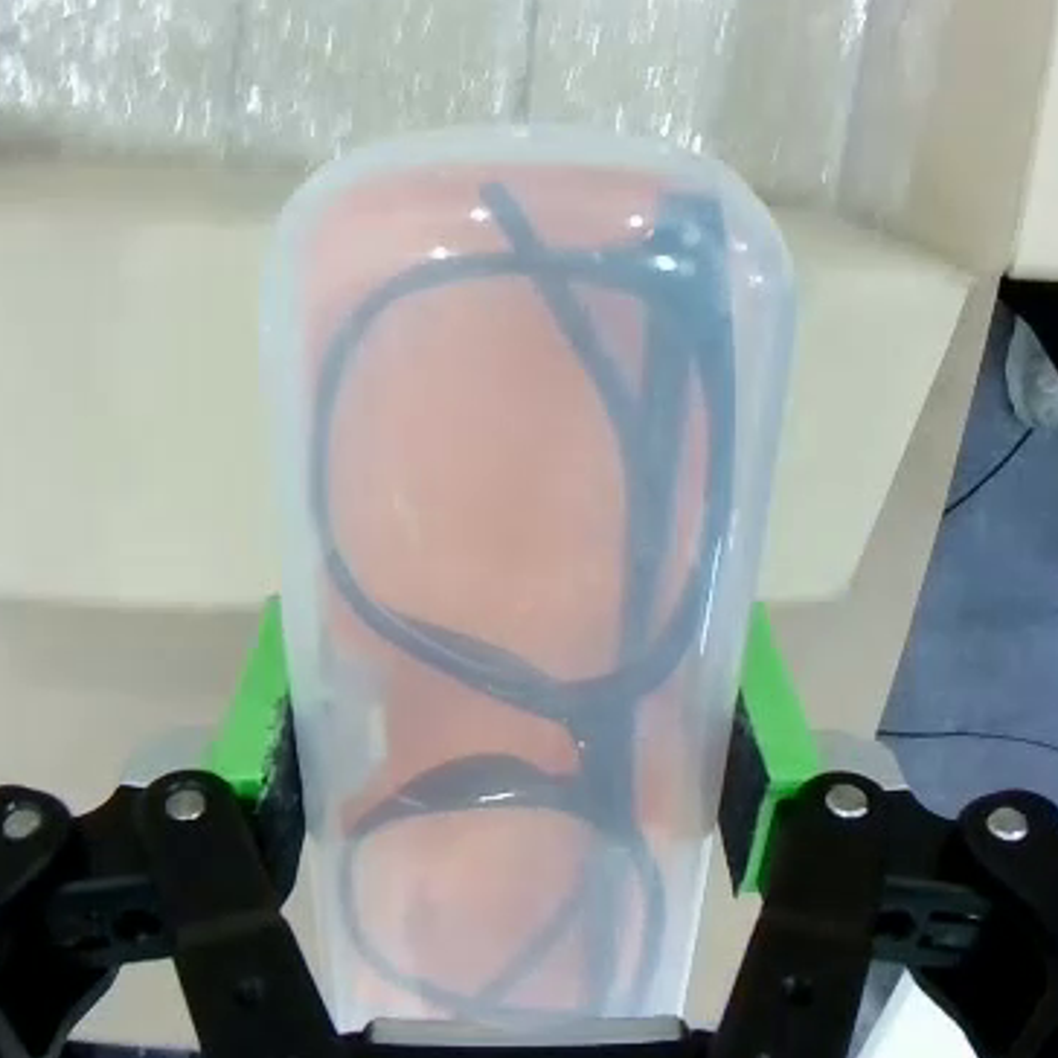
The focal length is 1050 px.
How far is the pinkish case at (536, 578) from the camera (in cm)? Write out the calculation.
Physical size ~ 5.4 cm
Edges: (283, 578), (757, 578)
Apparent size = 757 - 283 = 474 px
Depth = focal length * physical size / apparent size = 1050 * 5.4 / 474 = 12.0 cm
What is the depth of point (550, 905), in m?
0.13
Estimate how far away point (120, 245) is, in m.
0.25
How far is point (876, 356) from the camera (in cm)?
30.5
